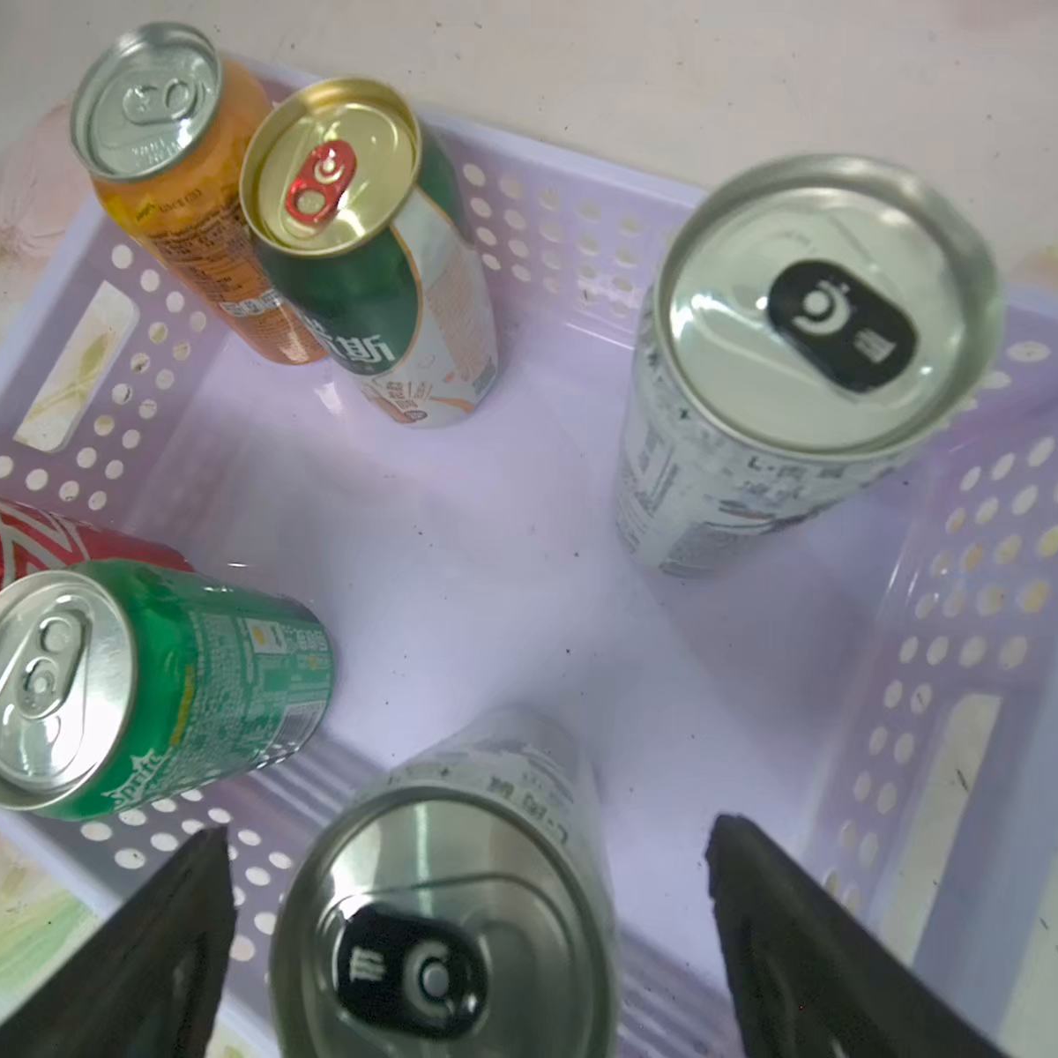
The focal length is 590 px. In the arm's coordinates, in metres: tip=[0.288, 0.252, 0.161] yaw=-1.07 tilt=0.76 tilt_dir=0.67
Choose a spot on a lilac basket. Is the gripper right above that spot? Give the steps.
Lilac basket: pixel (765, 692)
Where the gripper would land: (470, 855)
Offset right in the image ≈ 0.089 m
Offset up in the image ≈ 0.027 m
Image right, in the arm's axes = (cos(yaw), sin(yaw)) = (cos(-1.07), sin(-1.07)) = (0.480, -0.877)
Image up, in the arm's axes = (-sin(yaw), cos(yaw)) = (0.877, 0.480)
Move = offset right × image right + offset up × image up = 0.089 × (0.480, -0.877) + 0.027 × (0.877, 0.480) = (0.066, -0.065) m
Goal = tip + move = (0.288, 0.252) + (0.066, -0.065) = (0.354, 0.187) m
Length of the move = √(0.066² + (-0.065)²) = 0.093 m
Lined up (within 0.02 m)? 0.093 ≥ 0.02, so no
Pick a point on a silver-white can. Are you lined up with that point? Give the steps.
Silver-white can: pixel (823, 302)
Where the gripper would land: (470, 855)
Offset right in the image ≈ 0.062 m
Offset up in the image ≈ 0.085 m
Image right, in the arm's axes = (cos(yaw), sin(yaw)) = (cos(-1.07), sin(-1.07)) = (0.480, -0.877)
Image up, in the arm's axes = (-sin(yaw), cos(yaw)) = (0.877, 0.480)
Move = offset right × image right + offset up × image up = 0.062 × (0.480, -0.877) + 0.085 × (0.877, 0.480) = (0.104, -0.014) m
Goal = tip + move = (0.288, 0.252) + (0.104, -0.014) = (0.392, 0.238) m
Length of the move = √(0.104² + (-0.014)²) = 0.105 m
Lined up (within 0.02 m)? 0.105 ≥ 0.02, so no
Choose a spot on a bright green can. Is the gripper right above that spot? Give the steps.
Bright green can: pixel (142, 681)
Where the gripper would land: (470, 855)
Offset right in the image ≈ -0.088 m
Offset up in the image ≈ 0.027 m
Image right, in the arm's axes = (cos(yaw), sin(yaw)) = (cos(-1.07), sin(-1.07)) = (0.480, -0.877)
Image up, in the arm's axes = (-sin(yaw), cos(yaw)) = (0.877, 0.480)
Move = offset right × image right + offset up × image up = -0.088 × (0.480, -0.877) + 0.027 × (0.877, 0.480) = (-0.019, 0.090) m
Goal = tip + move = (0.288, 0.252) + (-0.019, 0.090) = (0.269, 0.342) m
Length of the move = √((-0.019)² + 0.090²) = 0.092 m
Lined up (within 0.02 m)? 0.092 ≥ 0.02, so no
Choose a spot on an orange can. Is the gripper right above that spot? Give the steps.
Orange can: pixel (171, 108)
Where the gripper would land: (470, 855)
Offset right in the image ≈ -0.100 m
Offset up in the image ≈ 0.188 m
Image right, in the arm's axes = (cos(yaw), sin(yaw)) = (cos(-1.07), sin(-1.07)) = (0.480, -0.877)
Image up, in the arm's axes = (-sin(yaw), cos(yaw)) = (0.877, 0.480)
Move = offset right × image right + offset up × image up = -0.100 × (0.480, -0.877) + 0.188 × (0.877, 0.480) = (0.117, 0.178) m
Goal = tip + move = (0.288, 0.252) + (0.117, 0.178) = (0.405, 0.430) m
Length of the move = √(0.117² + 0.178²) = 0.213 m
Lined up (within 0.02 m)? 0.213 ≥ 0.02, so no
